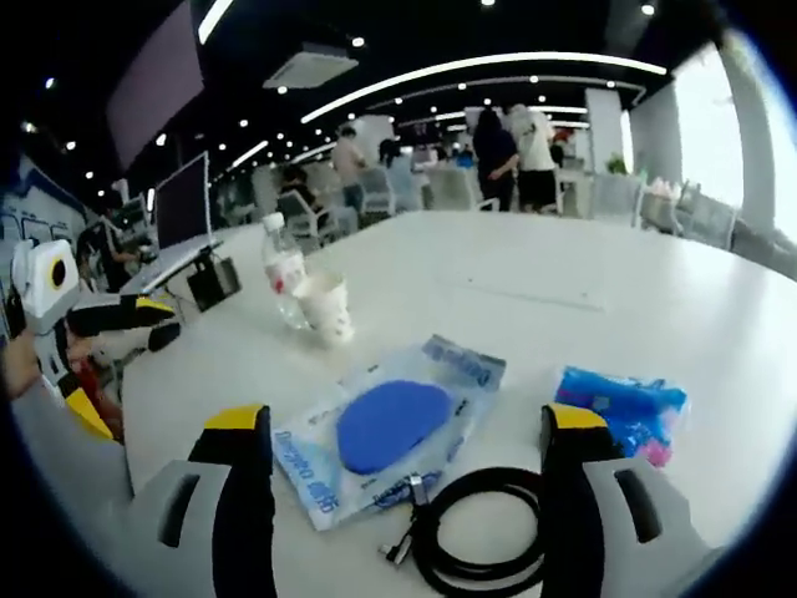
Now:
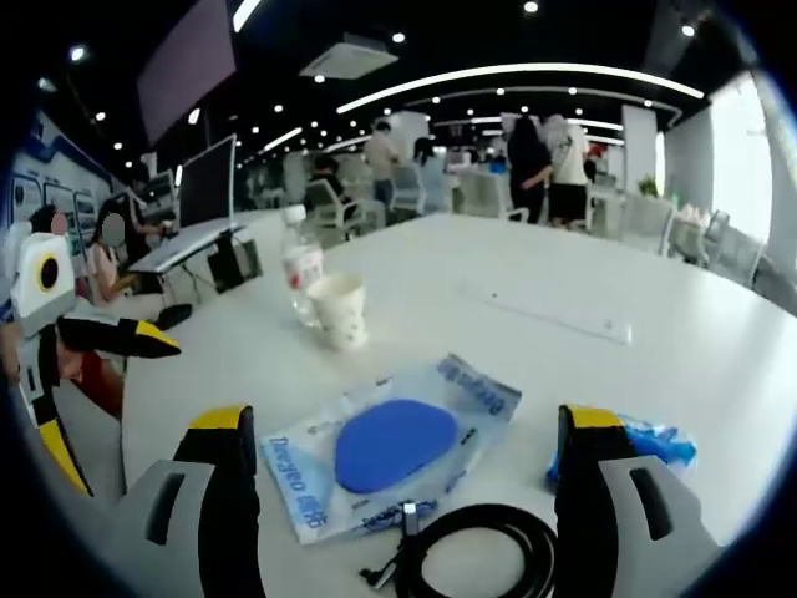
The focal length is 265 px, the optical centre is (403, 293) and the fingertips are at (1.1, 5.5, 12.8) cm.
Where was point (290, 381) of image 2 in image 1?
[286, 380]
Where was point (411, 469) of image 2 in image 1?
[412, 443]
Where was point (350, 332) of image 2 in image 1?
[338, 326]
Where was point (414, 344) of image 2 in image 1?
[399, 331]
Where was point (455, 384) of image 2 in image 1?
[442, 362]
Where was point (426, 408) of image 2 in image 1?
[417, 386]
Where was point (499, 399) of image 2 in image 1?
[486, 370]
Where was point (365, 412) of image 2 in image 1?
[360, 397]
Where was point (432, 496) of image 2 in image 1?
[436, 466]
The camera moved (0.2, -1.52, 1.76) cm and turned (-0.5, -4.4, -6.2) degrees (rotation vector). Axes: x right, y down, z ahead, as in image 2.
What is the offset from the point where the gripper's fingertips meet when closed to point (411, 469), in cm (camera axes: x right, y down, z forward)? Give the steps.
Same point in image 1: (412, 443)
Lens distortion: too large to triangulate
Depth ~ 16.9 cm
Right of the camera ~ 0.6 cm
Down from the camera ~ 13.3 cm
From the fingertips = (right, down, depth) - fingertips = (0.6, 13.3, 16.9) - (1.1, 5.5, 12.8) = (-0.5, 7.8, 4.1) cm
Would closing now pinch that exact spot? no
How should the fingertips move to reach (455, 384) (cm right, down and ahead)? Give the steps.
Same point in image 1: (442, 362)
Lens distortion: too large to triangulate
Depth ~ 24.1 cm
Right of the camera ~ 4.9 cm
Down from the camera ~ 8.7 cm
From the fingertips = (right, down, depth) - fingertips = (4.9, 8.7, 24.1) - (1.1, 5.5, 12.8) = (3.8, 3.2, 11.3) cm
Would closing now pinch that exact spot? no
